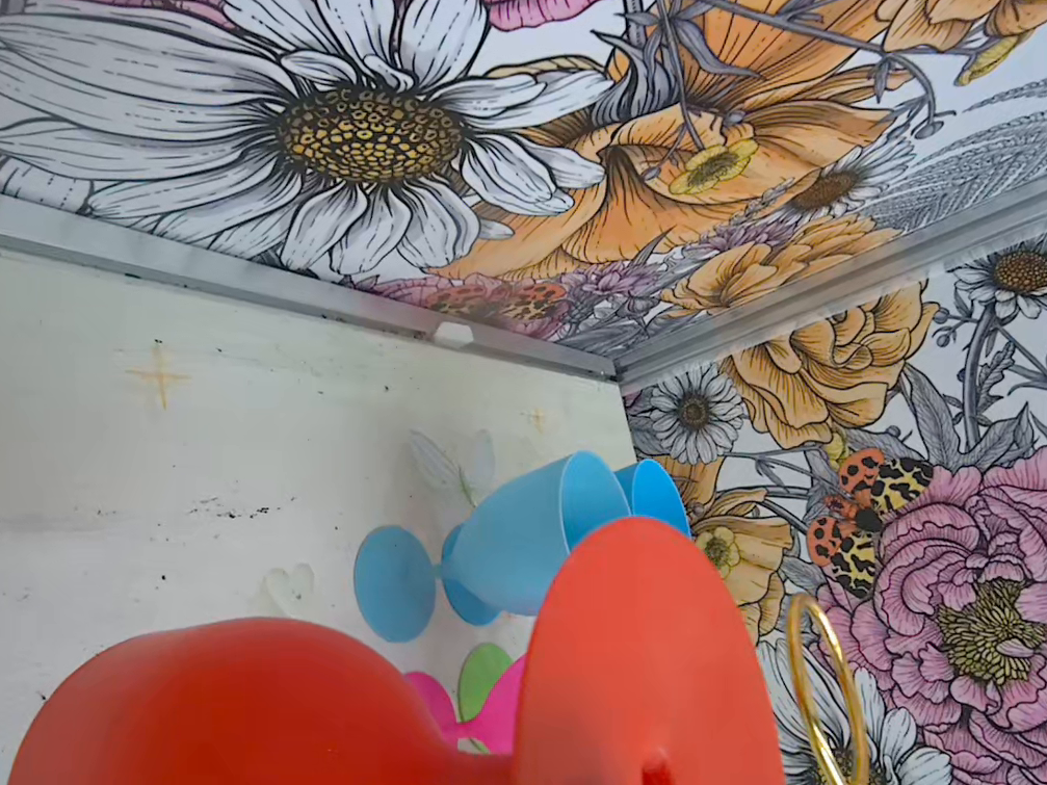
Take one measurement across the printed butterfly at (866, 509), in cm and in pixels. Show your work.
Physical span ≈ 14.2 cm
Opposite edges: (829, 578), (893, 460)
Apparent span = sqrt((893 - 829)^2 + (578 - 460)^2) = 134 px
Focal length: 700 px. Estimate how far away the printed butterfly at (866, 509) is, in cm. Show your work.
Depth = focal length * physical span / apparent span = 700 * 14.2 / 134 = 74.2 cm
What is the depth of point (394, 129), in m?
0.390
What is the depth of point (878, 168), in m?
0.576
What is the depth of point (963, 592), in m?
0.726
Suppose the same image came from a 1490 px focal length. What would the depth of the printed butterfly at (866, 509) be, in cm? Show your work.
Depth = focal length * physical span / apparent span = 1490 * 14.2 / 134 = 157.9 cm
